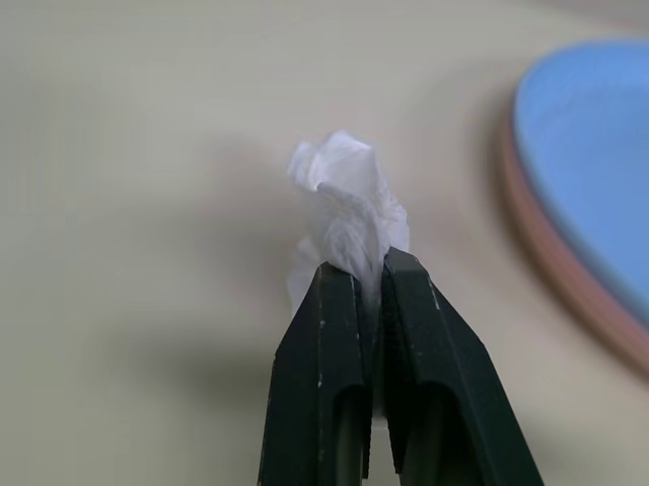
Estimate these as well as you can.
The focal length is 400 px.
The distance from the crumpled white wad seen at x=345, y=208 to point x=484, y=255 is 9cm.
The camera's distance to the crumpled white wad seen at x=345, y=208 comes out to 8cm.
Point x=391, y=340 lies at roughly 7cm from the camera.
